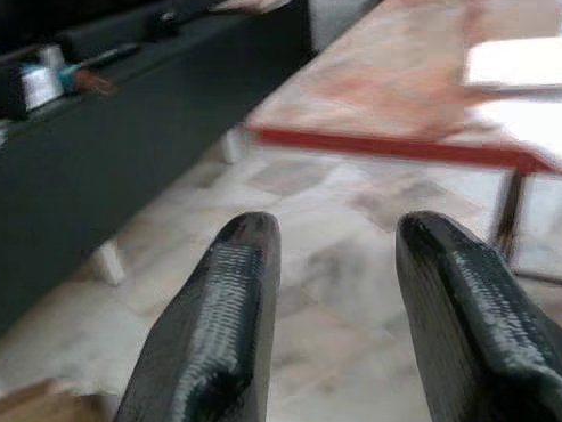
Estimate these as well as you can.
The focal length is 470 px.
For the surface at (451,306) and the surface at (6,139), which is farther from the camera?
The surface at (6,139)

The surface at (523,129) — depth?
304 millimetres

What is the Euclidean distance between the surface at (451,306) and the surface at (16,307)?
997 millimetres

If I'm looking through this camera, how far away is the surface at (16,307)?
898 millimetres

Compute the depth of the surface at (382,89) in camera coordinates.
397 millimetres

